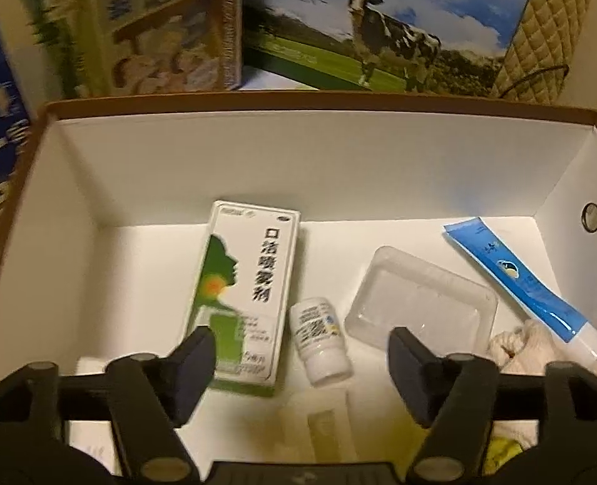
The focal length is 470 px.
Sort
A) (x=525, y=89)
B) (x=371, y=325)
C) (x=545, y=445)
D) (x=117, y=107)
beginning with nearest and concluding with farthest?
1. (x=545, y=445)
2. (x=117, y=107)
3. (x=371, y=325)
4. (x=525, y=89)

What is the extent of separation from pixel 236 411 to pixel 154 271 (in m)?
0.108

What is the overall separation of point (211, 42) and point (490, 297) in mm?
281

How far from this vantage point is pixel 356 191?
302mm

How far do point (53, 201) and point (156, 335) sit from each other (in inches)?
4.04

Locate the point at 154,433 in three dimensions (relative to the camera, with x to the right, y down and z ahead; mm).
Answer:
(-24, 32, 71)

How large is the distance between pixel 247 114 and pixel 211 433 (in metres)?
0.177

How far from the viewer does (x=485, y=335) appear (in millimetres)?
289

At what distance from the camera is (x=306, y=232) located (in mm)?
323

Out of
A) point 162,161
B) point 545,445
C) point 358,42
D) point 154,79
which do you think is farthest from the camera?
point 358,42

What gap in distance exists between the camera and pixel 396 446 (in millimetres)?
248

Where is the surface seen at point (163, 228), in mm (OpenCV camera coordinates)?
(-95, -10, 318)

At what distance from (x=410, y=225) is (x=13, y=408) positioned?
29.3cm

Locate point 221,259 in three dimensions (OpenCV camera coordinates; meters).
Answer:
(-0.046, 0.010, 0.273)

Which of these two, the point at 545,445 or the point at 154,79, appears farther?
the point at 154,79

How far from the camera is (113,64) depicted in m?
0.275

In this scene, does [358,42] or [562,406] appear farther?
[358,42]

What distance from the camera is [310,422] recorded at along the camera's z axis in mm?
231

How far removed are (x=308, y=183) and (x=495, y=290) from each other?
15.2cm

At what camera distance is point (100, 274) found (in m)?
0.295

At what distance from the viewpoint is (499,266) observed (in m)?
0.298

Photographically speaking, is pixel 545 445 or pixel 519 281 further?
pixel 519 281

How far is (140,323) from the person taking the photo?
0.919 ft
